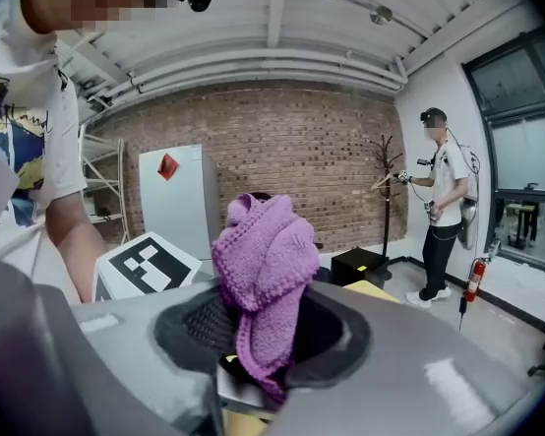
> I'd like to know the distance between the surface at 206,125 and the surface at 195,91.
0.52 metres
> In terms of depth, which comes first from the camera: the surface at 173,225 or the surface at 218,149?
the surface at 173,225
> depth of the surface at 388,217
1.53 metres
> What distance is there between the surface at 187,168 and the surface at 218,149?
0.68 metres
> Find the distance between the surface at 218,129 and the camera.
1.38 metres
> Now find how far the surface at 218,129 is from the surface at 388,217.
2.17 metres
